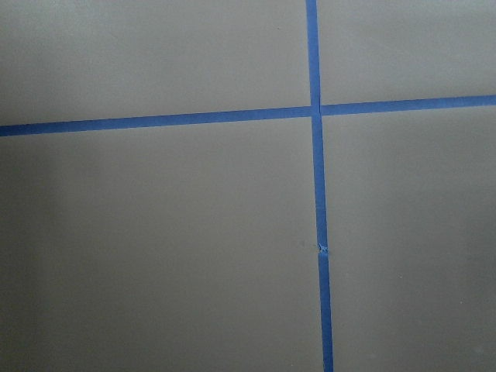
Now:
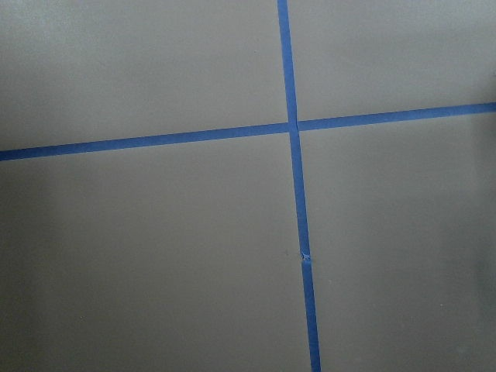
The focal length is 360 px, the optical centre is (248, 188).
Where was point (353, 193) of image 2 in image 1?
[375, 183]
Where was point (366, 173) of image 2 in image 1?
[391, 163]
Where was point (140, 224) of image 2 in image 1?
[150, 208]
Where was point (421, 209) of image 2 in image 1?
[446, 203]
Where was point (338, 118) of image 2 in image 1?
[363, 104]
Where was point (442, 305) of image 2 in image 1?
[462, 303]
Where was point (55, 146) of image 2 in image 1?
[61, 123]
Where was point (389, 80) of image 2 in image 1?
[419, 65]
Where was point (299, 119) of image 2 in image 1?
[322, 103]
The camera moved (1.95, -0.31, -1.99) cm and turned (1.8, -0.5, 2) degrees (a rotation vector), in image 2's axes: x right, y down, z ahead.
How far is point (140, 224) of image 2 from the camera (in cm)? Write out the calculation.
Match in image 1: (150, 208)
Lens distortion: small
Without the rotation = (150, 208) rotated by (-1.8, 0.5, -2) degrees = (154, 223)
Disparity in x = 154 - 140 = 14 px
Pixels from centre = 154 - 248 = -94 px
Depth = (focal length · move right - pixels from centre · move ahead) / disparity = (360 · 1.95 - (-94) · (-1.99)) / 14 = (702 - 187.06) / 14 = 514.94 / 14 = 36.8 cm
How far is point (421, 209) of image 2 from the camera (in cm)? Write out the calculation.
Match in image 1: (446, 203)
Lens distortion: small
Without the rotation = (446, 203) rotated by (-1.8, 0.5, -2) degrees = (451, 207)
Disparity in x = 451 - 421 = 30 px
Pixels from centre = 451 - 248 = 203 px
Depth = (focal length · move right - pixels from centre · move ahead) / disparity = (360 · 1.95 - 203 · (-1.99)) / 30 = (702 - (-403.97)) / 30 = 1105.97 / 30 = 36.9 cm
